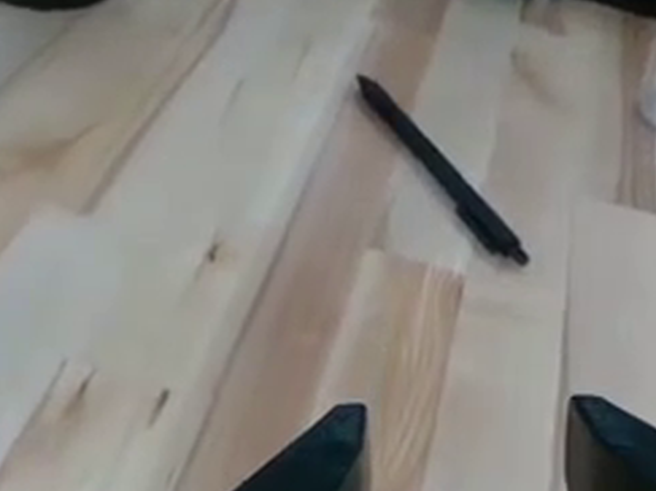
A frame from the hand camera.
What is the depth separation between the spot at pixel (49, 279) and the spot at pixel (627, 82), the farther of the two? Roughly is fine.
18 cm
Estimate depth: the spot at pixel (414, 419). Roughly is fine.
31 cm
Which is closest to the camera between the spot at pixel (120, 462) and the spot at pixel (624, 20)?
the spot at pixel (120, 462)
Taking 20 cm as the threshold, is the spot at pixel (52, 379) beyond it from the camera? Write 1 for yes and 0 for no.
1
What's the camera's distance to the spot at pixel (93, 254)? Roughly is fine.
35 cm
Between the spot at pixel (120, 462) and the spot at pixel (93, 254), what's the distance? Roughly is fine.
10 cm
